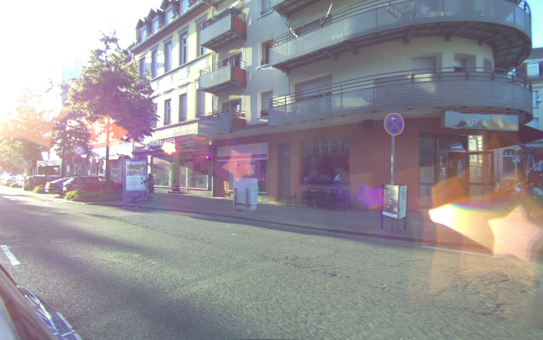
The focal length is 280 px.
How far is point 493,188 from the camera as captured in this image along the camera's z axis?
10.9 metres

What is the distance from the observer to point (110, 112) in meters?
18.0

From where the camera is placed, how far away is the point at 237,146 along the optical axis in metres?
17.2

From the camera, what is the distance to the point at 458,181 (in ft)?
45.5

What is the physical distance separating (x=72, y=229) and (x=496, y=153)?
14859 millimetres

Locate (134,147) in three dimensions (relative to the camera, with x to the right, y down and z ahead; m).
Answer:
(-11.33, -1.77, 24.08)

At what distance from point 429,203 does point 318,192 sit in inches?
180

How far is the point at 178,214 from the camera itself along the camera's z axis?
11409 mm

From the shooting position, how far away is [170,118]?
2348 cm

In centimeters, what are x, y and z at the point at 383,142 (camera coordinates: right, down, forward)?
(474, -105, 1153)

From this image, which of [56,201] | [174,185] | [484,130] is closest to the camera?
[484,130]

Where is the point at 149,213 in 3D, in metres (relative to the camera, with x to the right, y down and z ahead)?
(-5.00, 1.85, 11.98)

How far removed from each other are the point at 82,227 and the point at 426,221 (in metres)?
10.5

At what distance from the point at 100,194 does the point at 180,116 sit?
821cm

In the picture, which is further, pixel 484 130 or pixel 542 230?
pixel 484 130

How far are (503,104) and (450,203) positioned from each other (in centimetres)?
536

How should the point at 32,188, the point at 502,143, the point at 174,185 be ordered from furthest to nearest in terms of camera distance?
the point at 32,188
the point at 174,185
the point at 502,143

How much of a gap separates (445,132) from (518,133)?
14.5 feet

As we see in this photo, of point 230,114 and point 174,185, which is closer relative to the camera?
point 230,114

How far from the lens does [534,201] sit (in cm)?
1017

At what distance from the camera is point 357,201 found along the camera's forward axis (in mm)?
12185

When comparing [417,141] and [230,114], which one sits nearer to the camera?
[417,141]

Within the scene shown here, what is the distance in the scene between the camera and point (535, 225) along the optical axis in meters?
8.43
